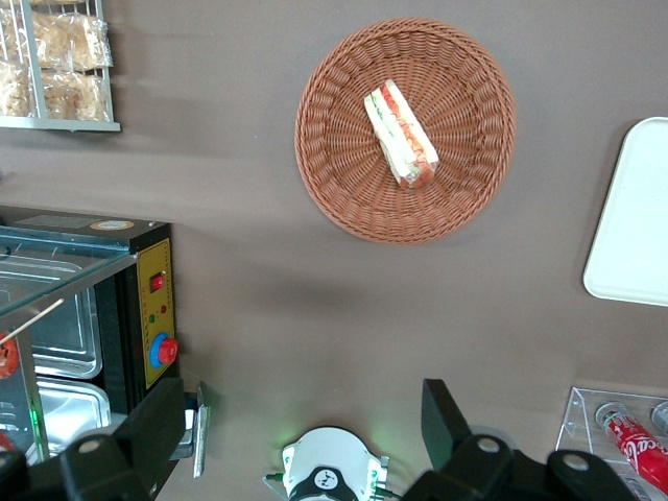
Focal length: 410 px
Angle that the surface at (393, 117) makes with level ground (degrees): 42 degrees
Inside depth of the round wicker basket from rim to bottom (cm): 4.8 cm
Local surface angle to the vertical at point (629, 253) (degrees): 89 degrees
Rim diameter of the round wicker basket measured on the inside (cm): 27.6 cm
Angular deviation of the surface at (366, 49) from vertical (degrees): 27 degrees
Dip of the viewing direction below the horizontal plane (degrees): 73 degrees
